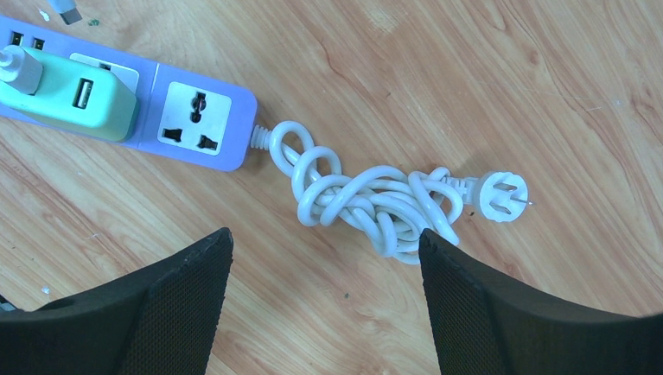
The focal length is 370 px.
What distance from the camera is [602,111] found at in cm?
28.2

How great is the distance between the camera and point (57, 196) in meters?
0.227

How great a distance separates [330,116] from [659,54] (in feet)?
0.877

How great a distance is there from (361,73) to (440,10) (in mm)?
70

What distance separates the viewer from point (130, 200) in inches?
9.24

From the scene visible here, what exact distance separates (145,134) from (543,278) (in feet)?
0.994

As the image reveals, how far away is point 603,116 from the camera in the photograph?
0.283 metres

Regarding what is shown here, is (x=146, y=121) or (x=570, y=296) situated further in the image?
(x=570, y=296)

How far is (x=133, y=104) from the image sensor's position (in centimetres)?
18.6

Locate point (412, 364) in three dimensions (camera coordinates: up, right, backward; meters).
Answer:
(-0.136, 0.063, -0.283)

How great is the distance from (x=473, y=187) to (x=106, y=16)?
0.248 metres

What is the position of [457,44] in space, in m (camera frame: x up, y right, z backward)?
(0.100, 0.088, -0.257)

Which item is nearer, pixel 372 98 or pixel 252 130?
pixel 252 130

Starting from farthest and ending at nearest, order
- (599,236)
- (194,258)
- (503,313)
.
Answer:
(599,236), (194,258), (503,313)

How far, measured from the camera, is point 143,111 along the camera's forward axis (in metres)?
0.200

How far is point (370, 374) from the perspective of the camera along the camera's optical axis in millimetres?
278

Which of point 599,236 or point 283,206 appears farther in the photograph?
point 599,236

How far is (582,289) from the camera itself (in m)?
0.300

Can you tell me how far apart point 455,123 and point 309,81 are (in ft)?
0.355

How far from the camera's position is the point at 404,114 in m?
0.257

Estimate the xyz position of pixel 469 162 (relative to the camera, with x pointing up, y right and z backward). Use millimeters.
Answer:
(18, 101, -269)

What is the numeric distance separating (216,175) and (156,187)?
0.038m

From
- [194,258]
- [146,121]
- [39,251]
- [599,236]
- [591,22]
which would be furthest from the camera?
[599,236]
